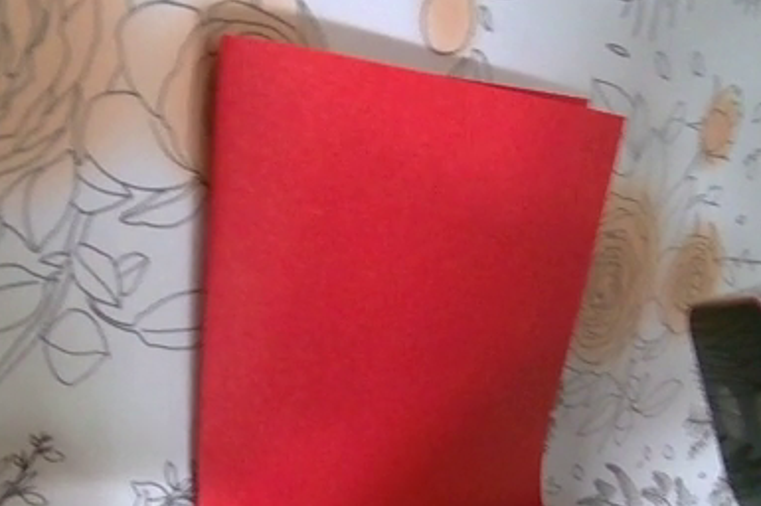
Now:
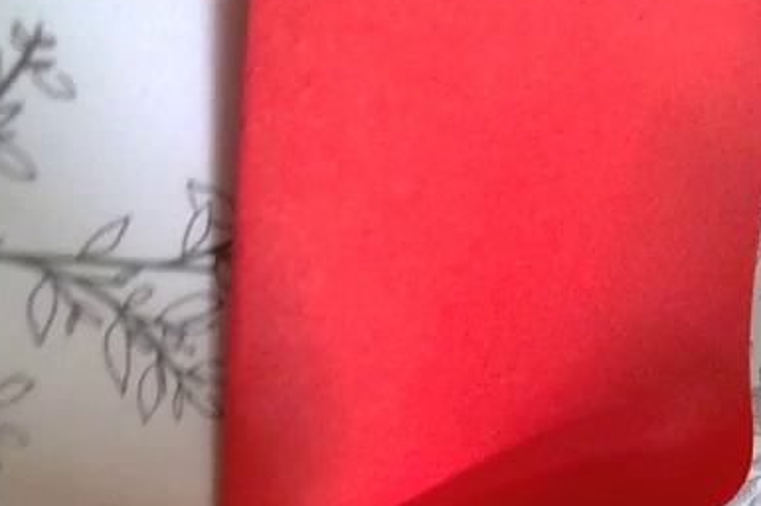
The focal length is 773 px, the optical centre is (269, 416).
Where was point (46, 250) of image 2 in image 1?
out of view
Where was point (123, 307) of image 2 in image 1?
out of view
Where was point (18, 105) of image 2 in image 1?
[37, 471]
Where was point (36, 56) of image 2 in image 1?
[44, 446]
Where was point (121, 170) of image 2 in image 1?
[95, 487]
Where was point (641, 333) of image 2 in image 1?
[471, 487]
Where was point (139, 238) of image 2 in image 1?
out of view
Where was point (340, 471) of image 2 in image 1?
out of view
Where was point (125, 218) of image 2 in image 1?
out of view
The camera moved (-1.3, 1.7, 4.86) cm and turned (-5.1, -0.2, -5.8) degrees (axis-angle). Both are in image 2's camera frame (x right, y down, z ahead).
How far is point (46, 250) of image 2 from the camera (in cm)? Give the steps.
In image 1: out of view, so can't triangulate
Depth ≈ 5.9 cm
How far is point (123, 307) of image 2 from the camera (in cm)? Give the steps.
In image 1: out of view, so can't triangulate
Depth ≈ 6.5 cm
